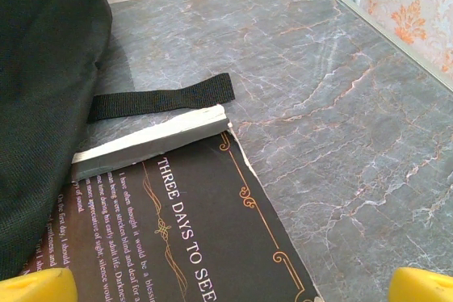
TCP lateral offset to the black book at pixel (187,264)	Left by 2 cm.
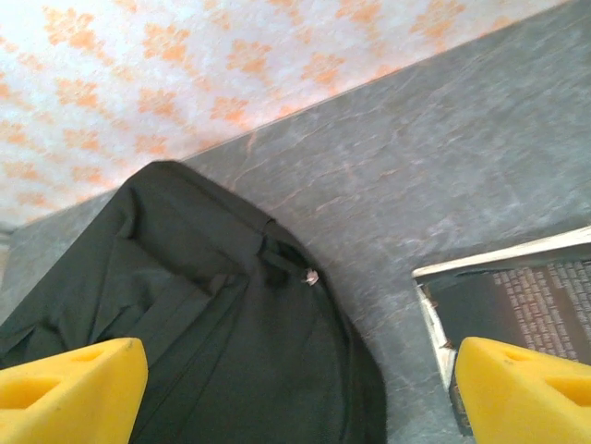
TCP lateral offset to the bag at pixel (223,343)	Left by 7 cm.
